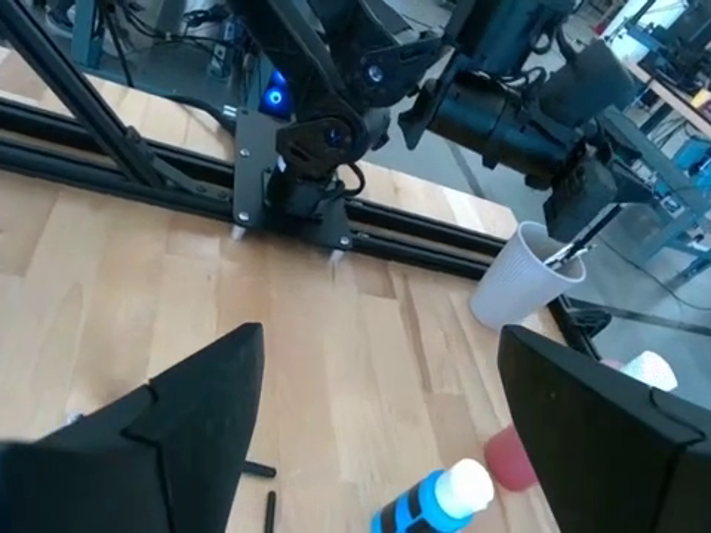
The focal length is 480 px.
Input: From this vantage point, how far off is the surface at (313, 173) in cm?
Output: 44.3 centimeters or so.
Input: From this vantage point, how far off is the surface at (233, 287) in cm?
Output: 42.1 centimeters or so.
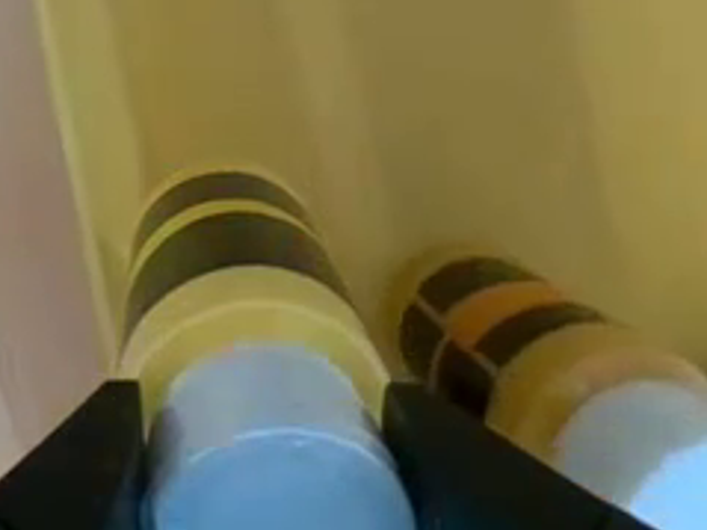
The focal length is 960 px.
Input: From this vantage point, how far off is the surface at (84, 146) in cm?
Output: 19.6 centimeters or so.
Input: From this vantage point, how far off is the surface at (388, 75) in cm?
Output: 20.7 centimeters or so.
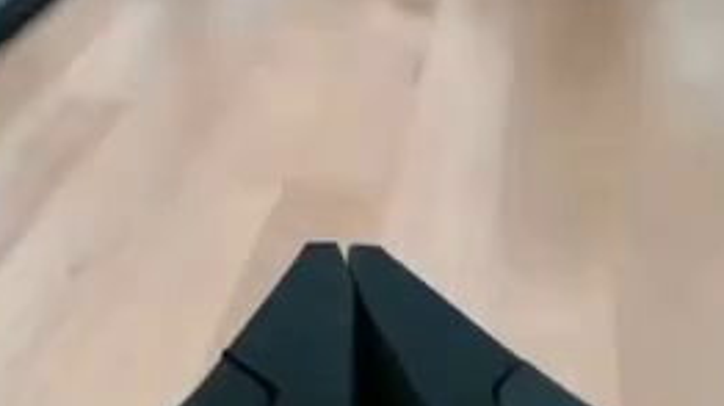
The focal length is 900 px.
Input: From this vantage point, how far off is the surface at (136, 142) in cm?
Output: 42.4 centimeters or so.
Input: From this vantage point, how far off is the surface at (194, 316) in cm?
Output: 33.6 centimeters or so.
